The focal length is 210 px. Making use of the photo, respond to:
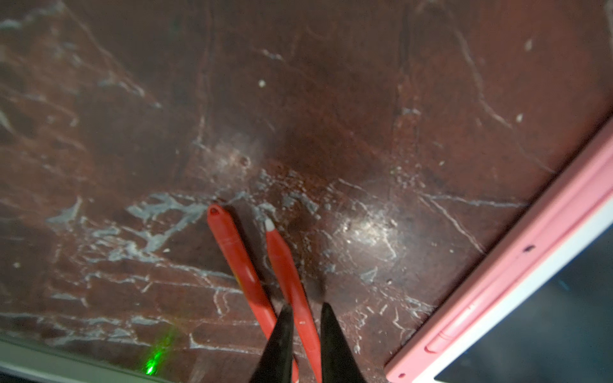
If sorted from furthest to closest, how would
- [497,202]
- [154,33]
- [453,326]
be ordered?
[453,326], [497,202], [154,33]

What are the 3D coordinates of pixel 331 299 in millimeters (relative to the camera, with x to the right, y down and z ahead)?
(12, 47, 99)

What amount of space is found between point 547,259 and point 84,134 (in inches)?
6.59

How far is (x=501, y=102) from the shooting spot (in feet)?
0.20

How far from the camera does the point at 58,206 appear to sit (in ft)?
0.26

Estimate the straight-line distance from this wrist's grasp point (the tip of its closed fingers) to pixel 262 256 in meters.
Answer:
0.03

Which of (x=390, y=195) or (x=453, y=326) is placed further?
(x=453, y=326)

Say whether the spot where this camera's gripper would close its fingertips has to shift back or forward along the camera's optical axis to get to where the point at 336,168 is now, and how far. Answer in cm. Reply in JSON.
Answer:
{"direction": "back", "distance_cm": 2.4}

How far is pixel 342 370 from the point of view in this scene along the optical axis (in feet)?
0.20

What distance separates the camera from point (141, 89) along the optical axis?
62mm

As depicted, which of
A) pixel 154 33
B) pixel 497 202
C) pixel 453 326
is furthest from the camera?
pixel 453 326

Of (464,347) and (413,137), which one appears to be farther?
(464,347)

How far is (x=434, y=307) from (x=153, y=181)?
0.13 metres

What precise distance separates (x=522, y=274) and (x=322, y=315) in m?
0.08

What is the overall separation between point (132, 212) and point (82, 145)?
0.03 metres

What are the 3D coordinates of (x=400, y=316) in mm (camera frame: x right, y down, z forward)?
(46, 57, 104)

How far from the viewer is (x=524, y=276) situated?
0.09 metres

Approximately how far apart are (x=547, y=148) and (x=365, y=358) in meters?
0.12

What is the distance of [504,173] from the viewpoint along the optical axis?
0.235 feet

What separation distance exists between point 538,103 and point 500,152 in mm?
15

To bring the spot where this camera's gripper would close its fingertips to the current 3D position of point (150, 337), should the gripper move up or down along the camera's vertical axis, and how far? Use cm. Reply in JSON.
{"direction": "down", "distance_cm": 2.3}

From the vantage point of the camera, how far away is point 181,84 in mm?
61

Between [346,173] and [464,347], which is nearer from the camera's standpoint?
[346,173]

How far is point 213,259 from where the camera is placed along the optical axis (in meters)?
0.09

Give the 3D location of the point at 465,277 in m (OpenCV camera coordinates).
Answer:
(0.069, 0.035, 0.093)

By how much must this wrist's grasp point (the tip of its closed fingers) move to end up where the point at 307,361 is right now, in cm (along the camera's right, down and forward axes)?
(0.1, 4.1, 2.7)

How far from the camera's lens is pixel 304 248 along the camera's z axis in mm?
86
